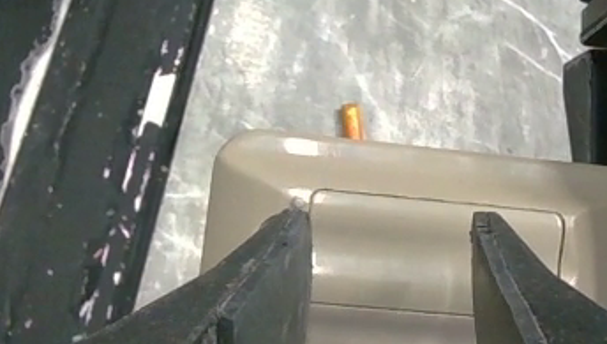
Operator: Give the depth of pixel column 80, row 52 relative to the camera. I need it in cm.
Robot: ~40.9 centimetres
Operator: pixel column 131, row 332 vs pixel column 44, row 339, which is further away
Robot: pixel column 44, row 339
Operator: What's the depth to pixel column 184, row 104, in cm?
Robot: ~42.0 centimetres
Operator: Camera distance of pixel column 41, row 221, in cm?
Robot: ~38.4 centimetres
